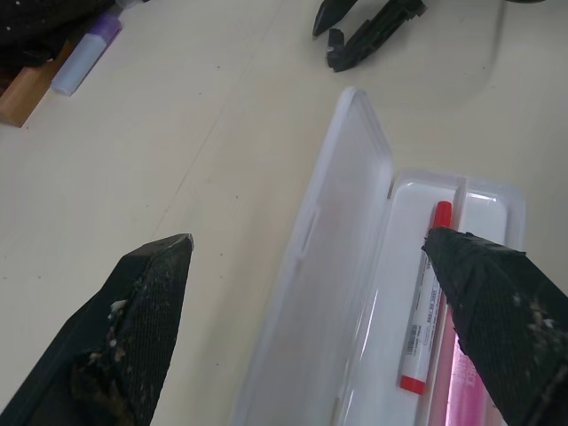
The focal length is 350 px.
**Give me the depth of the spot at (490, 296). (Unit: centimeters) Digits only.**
7.4

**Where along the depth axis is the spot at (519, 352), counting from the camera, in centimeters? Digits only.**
6.5

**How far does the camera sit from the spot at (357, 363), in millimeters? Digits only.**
220

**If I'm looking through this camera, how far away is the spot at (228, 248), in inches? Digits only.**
10.9

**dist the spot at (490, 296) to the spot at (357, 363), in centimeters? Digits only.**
16.5

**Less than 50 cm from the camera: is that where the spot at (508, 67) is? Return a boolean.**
True

